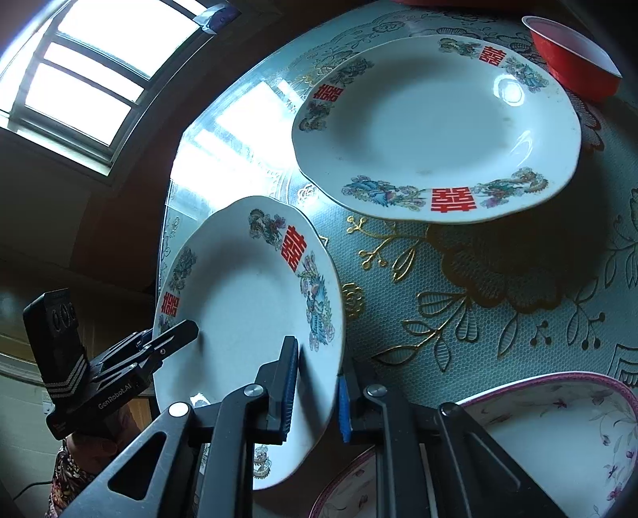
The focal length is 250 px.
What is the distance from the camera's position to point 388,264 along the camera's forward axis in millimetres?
138

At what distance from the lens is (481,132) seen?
11.0 cm

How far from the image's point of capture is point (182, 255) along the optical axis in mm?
195

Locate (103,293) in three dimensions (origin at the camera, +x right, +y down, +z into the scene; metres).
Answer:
(-2.027, 0.144, 1.713)

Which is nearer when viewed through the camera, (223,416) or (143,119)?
(223,416)

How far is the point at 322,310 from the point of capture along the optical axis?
10.7 centimetres

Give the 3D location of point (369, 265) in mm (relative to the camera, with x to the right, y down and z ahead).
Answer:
(33, -8, 144)

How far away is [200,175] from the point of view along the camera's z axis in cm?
32.1

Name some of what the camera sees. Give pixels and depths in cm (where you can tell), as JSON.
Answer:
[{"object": "white plate", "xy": [247, 318], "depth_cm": 16.9}, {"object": "pink-rimmed floral dish", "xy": [558, 430]}]

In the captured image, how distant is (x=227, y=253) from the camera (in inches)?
7.17

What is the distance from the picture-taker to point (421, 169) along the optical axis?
0.128 metres

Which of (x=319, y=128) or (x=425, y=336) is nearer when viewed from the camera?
(x=425, y=336)

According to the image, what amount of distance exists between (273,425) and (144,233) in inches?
73.44

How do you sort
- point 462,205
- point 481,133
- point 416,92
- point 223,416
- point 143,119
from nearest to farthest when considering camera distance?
point 223,416
point 462,205
point 481,133
point 416,92
point 143,119

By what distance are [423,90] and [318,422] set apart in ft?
0.757

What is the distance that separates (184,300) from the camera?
0.646 feet

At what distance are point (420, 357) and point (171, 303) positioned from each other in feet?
0.661

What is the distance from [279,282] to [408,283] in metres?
0.077
